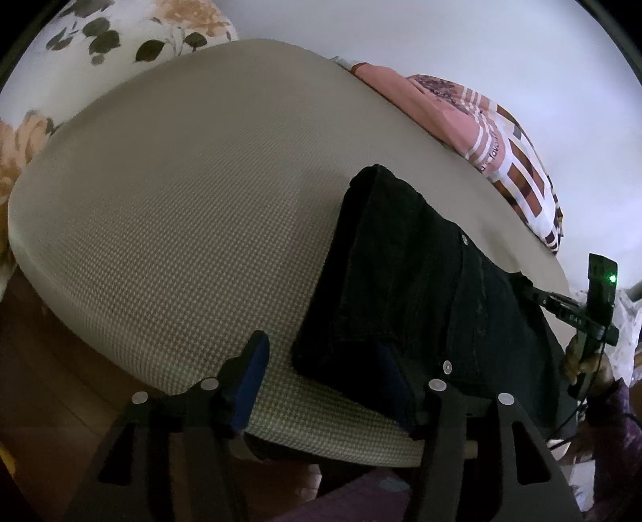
- distant one of the surface at <425, 253>, the surface at <508, 218>: the surface at <508, 218>
- the surface at <172, 170> camera range: 151 millimeters
- farther target (the surface at <354, 68>, the surface at <465, 317>): the surface at <354, 68>
- range delta the surface at <194, 144> minus the surface at <278, 431>: 50 millimeters
